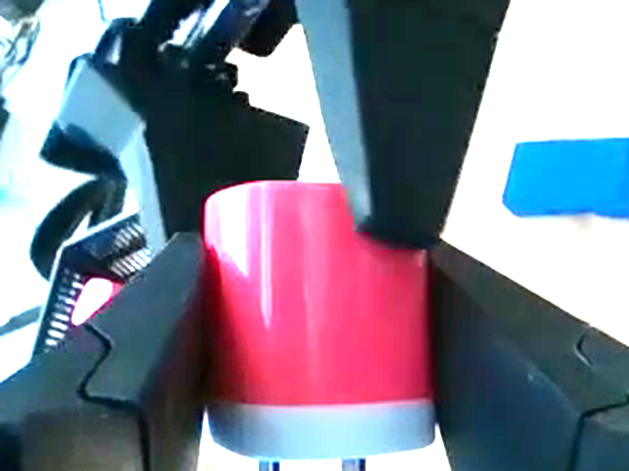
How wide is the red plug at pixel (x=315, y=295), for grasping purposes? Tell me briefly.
In reality, the red plug at pixel (x=315, y=295) is 2.7 centimeters wide.
